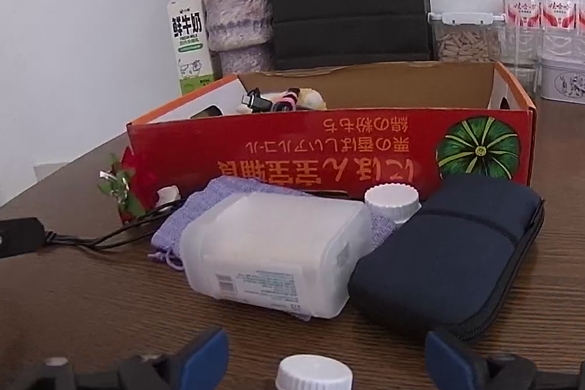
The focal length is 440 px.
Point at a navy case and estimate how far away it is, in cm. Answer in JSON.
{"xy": [450, 259], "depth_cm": 20.3}
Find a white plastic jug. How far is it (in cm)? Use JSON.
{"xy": [271, 253], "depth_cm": 20.3}
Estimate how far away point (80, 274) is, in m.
0.280
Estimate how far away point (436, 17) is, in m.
0.594
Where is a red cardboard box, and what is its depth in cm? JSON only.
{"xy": [327, 151], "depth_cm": 31.3}
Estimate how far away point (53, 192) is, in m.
0.454
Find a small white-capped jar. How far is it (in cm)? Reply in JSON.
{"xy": [316, 387], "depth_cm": 15.5}
